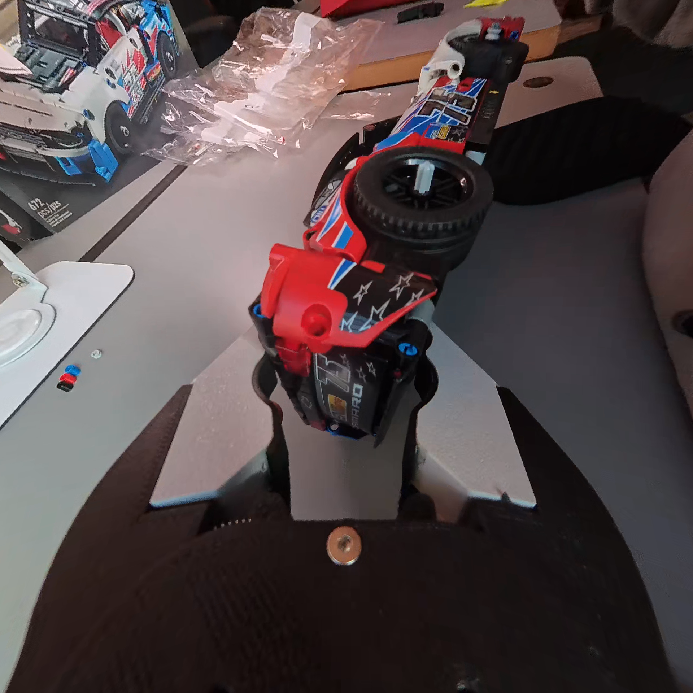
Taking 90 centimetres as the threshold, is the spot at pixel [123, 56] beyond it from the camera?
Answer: no
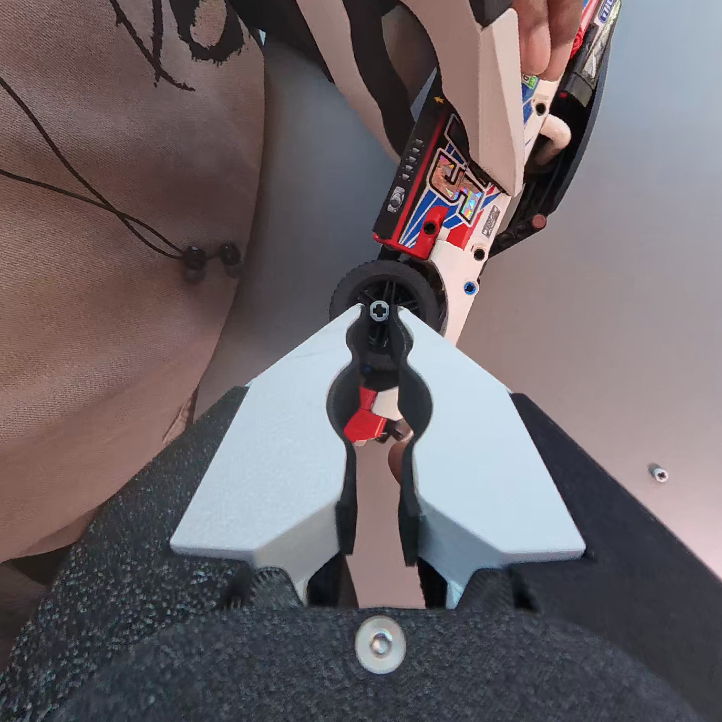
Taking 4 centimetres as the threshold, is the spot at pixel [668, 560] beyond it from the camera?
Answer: yes
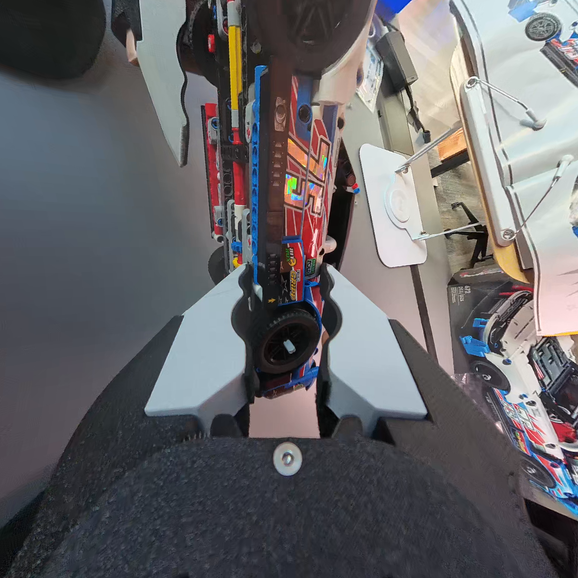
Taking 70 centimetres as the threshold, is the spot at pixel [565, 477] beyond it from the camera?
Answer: no
